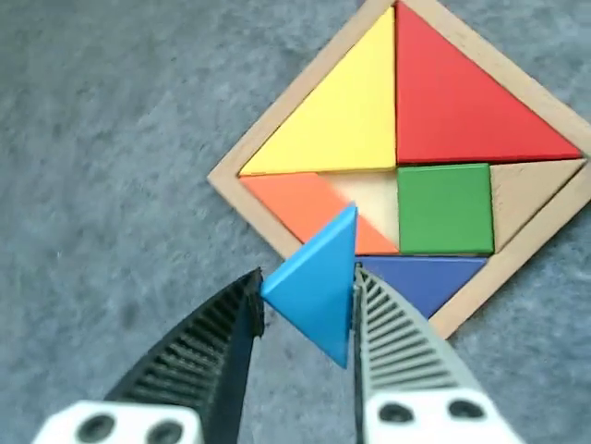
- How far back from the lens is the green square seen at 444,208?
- The green square seen at 444,208 lies at roughly 16.3 centimeters from the camera.
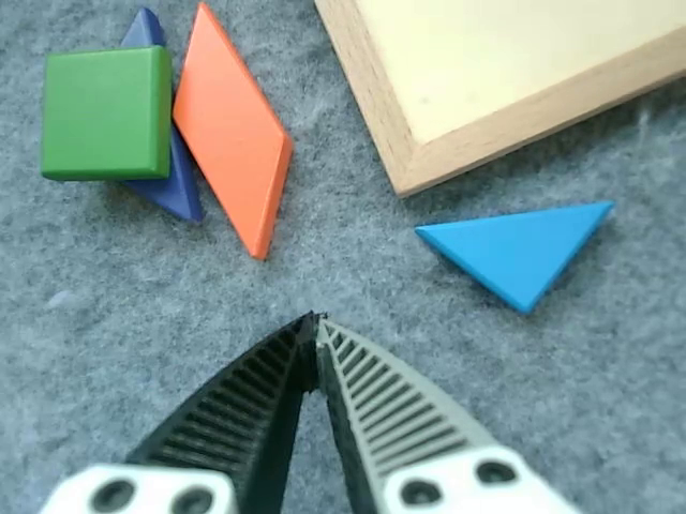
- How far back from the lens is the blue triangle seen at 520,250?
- The blue triangle seen at 520,250 lies at roughly 11.2 centimeters from the camera.
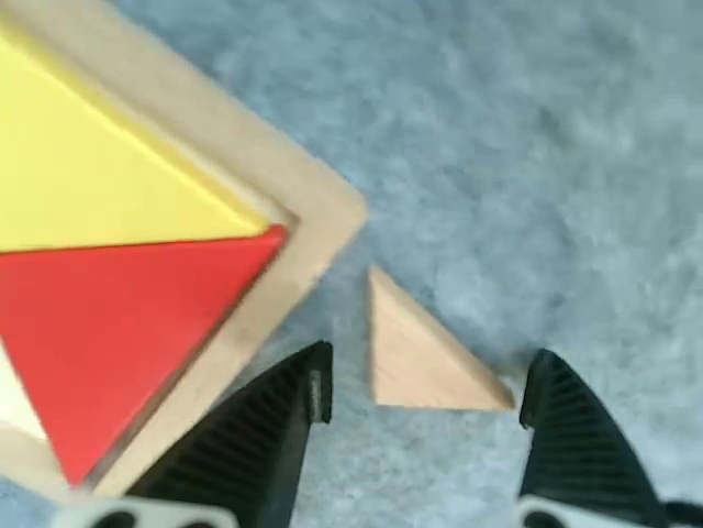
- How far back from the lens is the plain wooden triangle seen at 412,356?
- The plain wooden triangle seen at 412,356 lies at roughly 11.3 centimeters from the camera.
